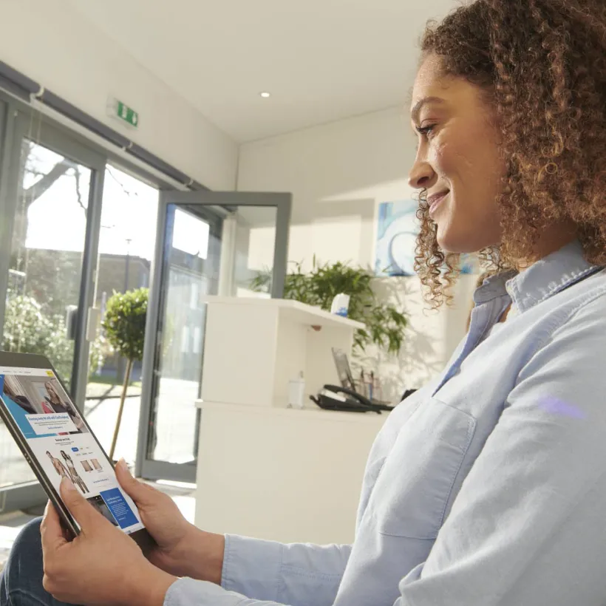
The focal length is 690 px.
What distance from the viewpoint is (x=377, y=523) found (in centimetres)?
71

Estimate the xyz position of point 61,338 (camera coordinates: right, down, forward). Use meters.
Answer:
(-1.42, 0.21, 4.04)

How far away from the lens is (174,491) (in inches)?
181

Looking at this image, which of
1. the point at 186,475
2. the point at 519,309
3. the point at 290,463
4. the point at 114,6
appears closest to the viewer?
the point at 519,309

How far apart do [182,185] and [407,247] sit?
178 cm

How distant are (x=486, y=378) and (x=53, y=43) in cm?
353

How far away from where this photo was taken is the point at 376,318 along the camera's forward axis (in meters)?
5.27

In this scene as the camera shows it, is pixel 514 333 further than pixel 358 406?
No

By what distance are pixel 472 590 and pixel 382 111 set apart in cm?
538

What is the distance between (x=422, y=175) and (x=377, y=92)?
15.0ft

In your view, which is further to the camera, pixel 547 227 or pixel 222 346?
pixel 222 346

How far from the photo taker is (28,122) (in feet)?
11.9

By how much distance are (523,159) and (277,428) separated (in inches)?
67.5

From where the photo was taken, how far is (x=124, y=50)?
165 inches

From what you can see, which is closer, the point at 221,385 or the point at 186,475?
the point at 221,385

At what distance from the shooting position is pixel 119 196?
505cm

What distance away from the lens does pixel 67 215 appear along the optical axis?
13.3 ft

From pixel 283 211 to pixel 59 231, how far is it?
158 centimetres

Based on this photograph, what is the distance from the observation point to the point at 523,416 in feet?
1.94

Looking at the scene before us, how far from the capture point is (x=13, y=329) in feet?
11.9

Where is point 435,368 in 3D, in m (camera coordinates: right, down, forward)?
(1.01, 0.50, 5.22)

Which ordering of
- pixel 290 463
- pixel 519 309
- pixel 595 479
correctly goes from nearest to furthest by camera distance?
pixel 595 479
pixel 519 309
pixel 290 463

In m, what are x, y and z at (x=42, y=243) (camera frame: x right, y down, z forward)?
(-1.46, -0.33, 3.85)
